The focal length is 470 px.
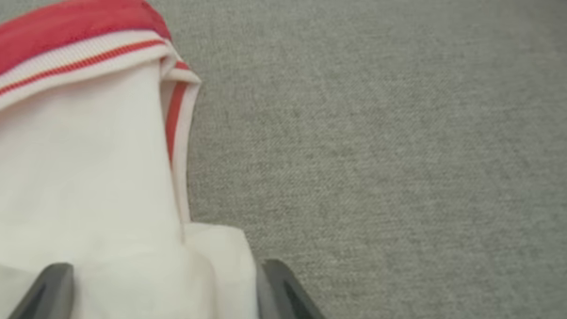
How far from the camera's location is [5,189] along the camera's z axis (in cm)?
11.7

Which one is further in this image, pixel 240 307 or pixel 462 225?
pixel 462 225

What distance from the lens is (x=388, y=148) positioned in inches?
6.06

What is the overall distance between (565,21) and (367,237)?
0.14 metres

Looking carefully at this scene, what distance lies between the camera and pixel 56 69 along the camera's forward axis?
13.2cm

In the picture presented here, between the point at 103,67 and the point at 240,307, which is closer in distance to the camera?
the point at 240,307

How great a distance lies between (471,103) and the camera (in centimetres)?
17.1

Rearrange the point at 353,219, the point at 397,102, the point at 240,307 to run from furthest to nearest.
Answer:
the point at 397,102 > the point at 353,219 > the point at 240,307

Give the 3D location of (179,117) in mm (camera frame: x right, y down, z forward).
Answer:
(-32, -14, 148)

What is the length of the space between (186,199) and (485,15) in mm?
147

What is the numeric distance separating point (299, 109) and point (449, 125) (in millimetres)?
46

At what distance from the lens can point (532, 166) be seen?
0.15 m

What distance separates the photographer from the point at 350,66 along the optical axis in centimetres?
18.4

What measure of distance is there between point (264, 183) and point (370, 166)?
32 mm

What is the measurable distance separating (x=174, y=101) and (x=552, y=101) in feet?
0.40

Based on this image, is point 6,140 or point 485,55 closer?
point 6,140

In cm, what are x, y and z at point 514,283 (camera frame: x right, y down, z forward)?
(5.6, 3.1, 12.3)

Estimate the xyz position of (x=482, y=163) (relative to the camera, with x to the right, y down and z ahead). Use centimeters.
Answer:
(5.6, 0.2, 15.2)

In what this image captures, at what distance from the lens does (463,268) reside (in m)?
0.12

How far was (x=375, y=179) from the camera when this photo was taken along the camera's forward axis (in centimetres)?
14.4

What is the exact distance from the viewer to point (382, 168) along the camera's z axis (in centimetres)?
14.7

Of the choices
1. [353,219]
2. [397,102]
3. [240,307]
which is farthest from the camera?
[397,102]

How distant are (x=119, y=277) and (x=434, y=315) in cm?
7.6
